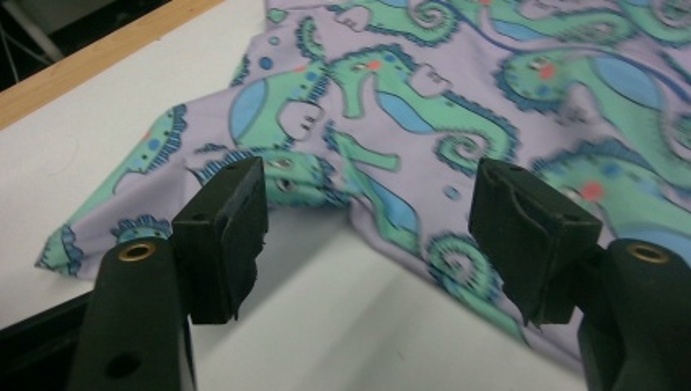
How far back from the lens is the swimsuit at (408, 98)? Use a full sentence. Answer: The distance between the lens and the swimsuit at (408, 98) is 19.5 centimetres.
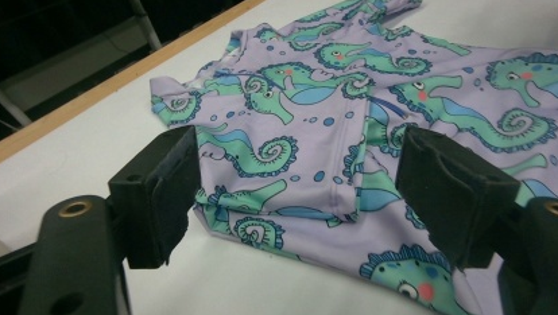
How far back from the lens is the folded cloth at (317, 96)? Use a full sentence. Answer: The distance between the lens and the folded cloth at (317, 96) is 24.0 centimetres.
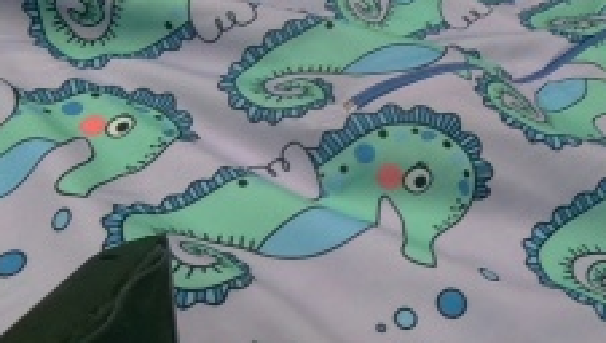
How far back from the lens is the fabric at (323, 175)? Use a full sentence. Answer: The distance between the lens and the fabric at (323, 175) is 18.6 centimetres.
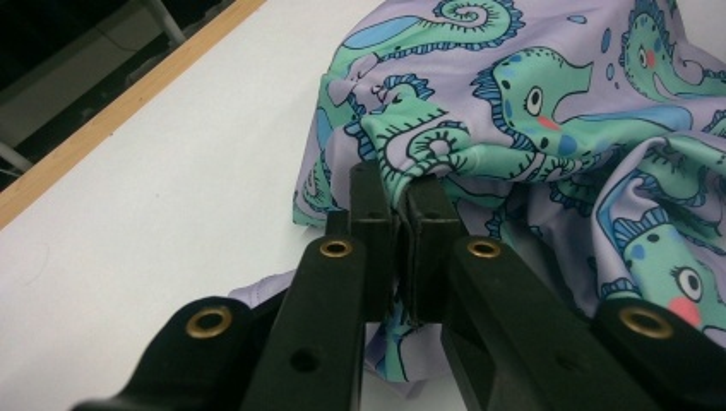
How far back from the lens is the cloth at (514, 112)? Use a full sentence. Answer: The distance between the lens and the cloth at (514, 112) is 10.5 centimetres.
